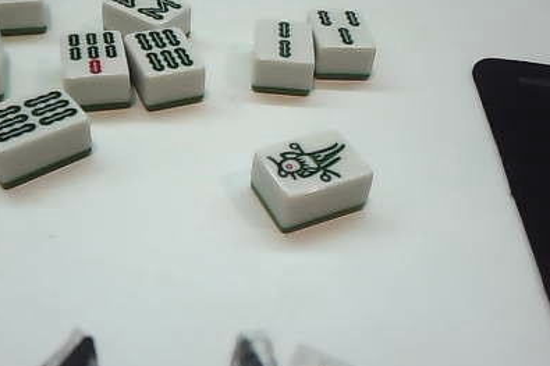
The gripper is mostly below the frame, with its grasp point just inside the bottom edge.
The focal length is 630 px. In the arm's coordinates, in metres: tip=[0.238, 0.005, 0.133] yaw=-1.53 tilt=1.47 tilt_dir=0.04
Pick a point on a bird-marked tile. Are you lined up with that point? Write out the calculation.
Bird-marked tile: at (313, 177)
Where the gripper would land if lowered straight down: below the picture
Offset right in the picture ≈ 0.047 m
Offset up in the picture ≈ 0.145 m
Picture right, in the arm's axes = (cos(yaw), sin(yaw)) = (cos(-1.53), sin(-1.53)) = (0.041, -0.999)
Picture up, in the arm's axes = (-sin(yaw), cos(yaw)) = (0.999, 0.041)
Move = offset right × picture right + offset up × picture up = 0.047 × (0.041, -0.999) + 0.145 × (0.999, 0.041) = (0.147, -0.041) m
Goal = tip + move = (0.238, 0.005) + (0.147, -0.041) = (0.385, -0.036) m
Distance to move = √(0.147² + (-0.041)²) = 0.153 m
Lined up (within 0.02 m)? 0.153 ≥ 0.02, so no
